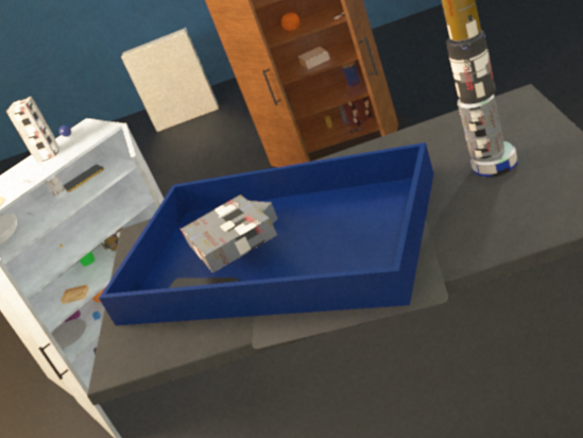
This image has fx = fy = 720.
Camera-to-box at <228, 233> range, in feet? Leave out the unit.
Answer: 4.6
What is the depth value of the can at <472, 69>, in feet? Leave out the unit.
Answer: 4.3
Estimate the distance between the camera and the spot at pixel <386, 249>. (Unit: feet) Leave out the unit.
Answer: 4.4
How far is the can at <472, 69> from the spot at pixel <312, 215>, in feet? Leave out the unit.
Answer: 1.4
